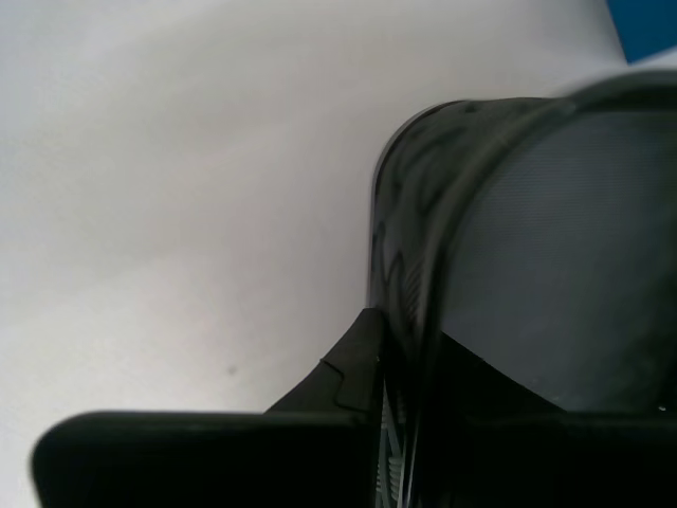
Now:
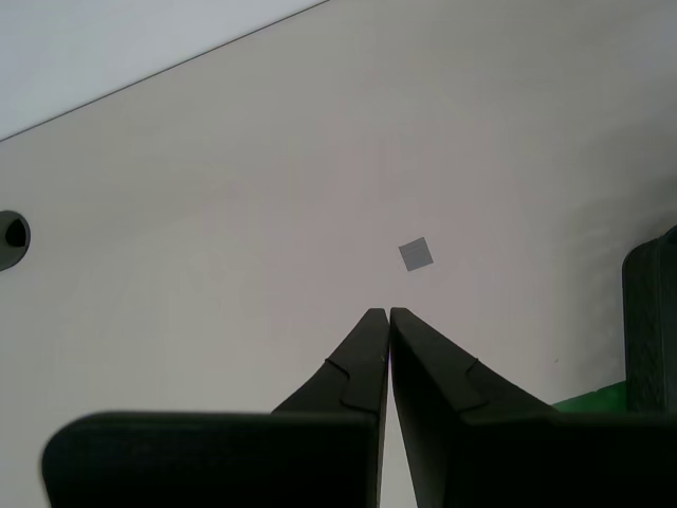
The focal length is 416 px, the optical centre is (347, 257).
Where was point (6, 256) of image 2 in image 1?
out of view
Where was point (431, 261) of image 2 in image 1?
out of view
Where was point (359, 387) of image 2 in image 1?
on the gripper
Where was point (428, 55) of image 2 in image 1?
out of view
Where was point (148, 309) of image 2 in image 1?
out of view
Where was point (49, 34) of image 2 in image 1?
out of view
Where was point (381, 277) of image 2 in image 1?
out of view
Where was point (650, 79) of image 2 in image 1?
out of view
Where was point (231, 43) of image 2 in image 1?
out of view
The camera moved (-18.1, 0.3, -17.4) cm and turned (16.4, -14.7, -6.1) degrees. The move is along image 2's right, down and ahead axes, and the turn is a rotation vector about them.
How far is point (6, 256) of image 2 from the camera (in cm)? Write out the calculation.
Match in image 1: out of view, so can't triangulate
Depth by eye ≈ 41.8 cm
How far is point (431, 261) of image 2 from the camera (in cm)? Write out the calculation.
Match in image 1: out of view, so can't triangulate
Depth by eye ≈ 36.0 cm
